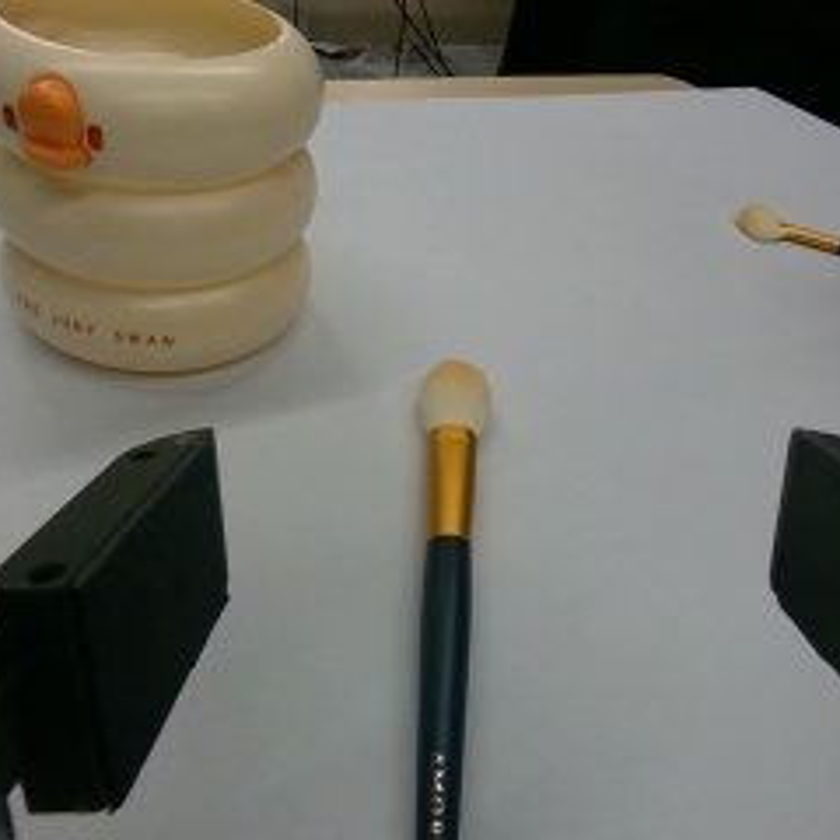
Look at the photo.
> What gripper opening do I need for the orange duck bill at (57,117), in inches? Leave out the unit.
0.7
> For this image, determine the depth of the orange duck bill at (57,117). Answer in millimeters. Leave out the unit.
185
